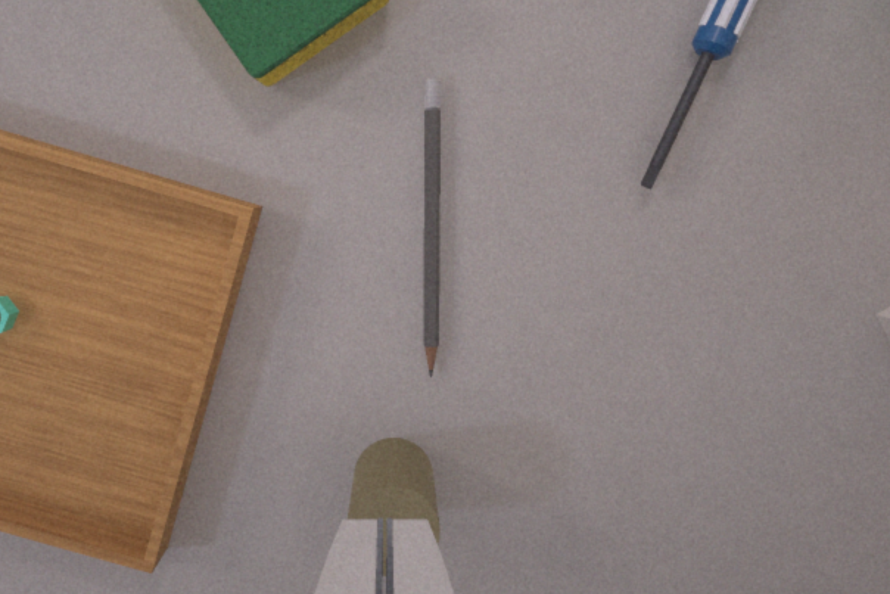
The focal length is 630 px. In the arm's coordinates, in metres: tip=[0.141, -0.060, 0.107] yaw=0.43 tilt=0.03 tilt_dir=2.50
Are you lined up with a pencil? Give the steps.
Pencil: pixel (432, 218)
Where the gripper would land: (392, 314)
Offset right in the image ≈ 0.018 m
Offset up in the image ≈ 0.047 m
Image right, in the arm's axes = (cos(yaw), sin(yaw)) = (cos(0.43), sin(0.43)) = (0.909, 0.417)
Image up, in the arm's axes = (-sin(yaw), cos(yaw)) = (-0.417, 0.909)
Move = offset right × image right + offset up × image up = 0.018 × (0.909, 0.417) + 0.047 × (-0.417, 0.909) = (-0.003, 0.050) m
New position = tip + move = (0.141, -0.060) + (-0.003, 0.050) = (0.138, -0.010) m
Distance to move = √((-0.003)² + 0.050²) = 0.050 m
Lined up (within 0.02 m)? 0.050 ≥ 0.02, so no
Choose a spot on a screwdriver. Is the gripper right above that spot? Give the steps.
Screwdriver: pixel (727, 14)
Where the gripper would land: (392, 314)
Offset right in the image ≈ 0.146 m
Offset up in the image ≈ 0.139 m
Image right, in the arm's axes = (cos(yaw), sin(yaw)) = (cos(0.43), sin(0.43)) = (0.909, 0.417)
Image up, in the arm's axes = (-sin(yaw), cos(yaw)) = (-0.417, 0.909)
Move = offset right × image right + offset up × image up = 0.146 × (0.909, 0.417) + 0.139 × (-0.417, 0.909) = (0.075, 0.187) m
New position = tip + move = (0.141, -0.060) + (0.075, 0.187) = (0.216, 0.127) m
Distance to move = √(0.075² + 0.187²) = 0.201 m
Lined up (within 0.02 m)? 0.201 ≥ 0.02, so no
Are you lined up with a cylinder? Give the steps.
Cylinder: pixel (394, 485)
Where the gripper would land: (392, 314)
Offset right in the image ≈ 0.002 m
Offset up in the image ≈ -0.061 m
Image right, in the arm's axes = (cos(yaw), sin(yaw)) = (cos(0.43), sin(0.43)) = (0.909, 0.417)
Image up, in the arm's axes = (-sin(yaw), cos(yaw)) = (-0.417, 0.909)
Move = offset right × image right + offset up × image up = 0.002 × (0.909, 0.417) + (-0.061) × (-0.417, 0.909) = (0.027, -0.055) m
New position = tip + move = (0.141, -0.060) + (0.027, -0.055) = (0.168, -0.115) m
Distance to move = √(0.027² + (-0.055)²) = 0.061 m
Lined up (within 0.02 m)? 0.061 ≥ 0.02, so no
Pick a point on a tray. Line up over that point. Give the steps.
Tray: pixel (74, 350)
Where the gripper would land: (392, 314)
Offset right in the image ≈ -0.153 m
Offset up in the image ≈ -0.018 m
Image right, in the arm's axes = (cos(yaw), sin(yaw)) = (cos(0.43), sin(0.43)) = (0.909, 0.417)
Image up, in the arm's axes = (-sin(yaw), cos(yaw)) = (-0.417, 0.909)
Move = offset right × image right + offset up × image up = -0.153 × (0.909, 0.417) + (-0.018) × (-0.417, 0.909) = (-0.132, -0.080) m
New position = tip + move = (0.141, -0.060) + (-0.132, -0.080) = (0.009, -0.140) m
Distance to move = √((-0.132)² + (-0.080)²) = 0.154 m
Lined up before the move (within 0.02 m)? 0.154 ≥ 0.02, so no
